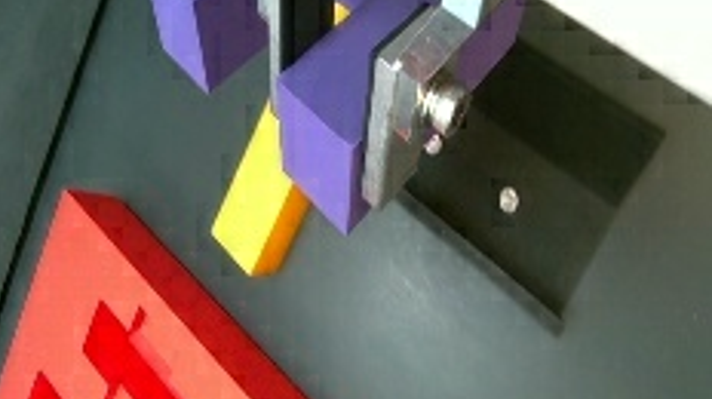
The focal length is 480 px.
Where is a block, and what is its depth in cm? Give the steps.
Position in the image: (259, 216)
Edge pixels: (233, 179), (304, 209)
Apparent size = sqrt((304 - 233)^2 + (209 - 179)^2) = 77 px
Real size: about 4.8 cm
Distance from the camera = focal length * real size / apparent size = 480 * 4.8 / 77 = 29.9 cm
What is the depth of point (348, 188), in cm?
14.8
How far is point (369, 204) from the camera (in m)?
0.162
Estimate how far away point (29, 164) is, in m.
0.425
